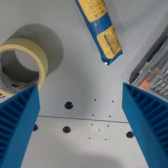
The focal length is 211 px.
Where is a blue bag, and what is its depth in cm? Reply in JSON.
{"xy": [99, 29], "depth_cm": 33.9}
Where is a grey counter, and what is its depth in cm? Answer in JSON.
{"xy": [73, 84], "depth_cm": 41.0}
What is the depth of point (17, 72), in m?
0.396
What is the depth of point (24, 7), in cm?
34.8
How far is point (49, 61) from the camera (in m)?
0.389
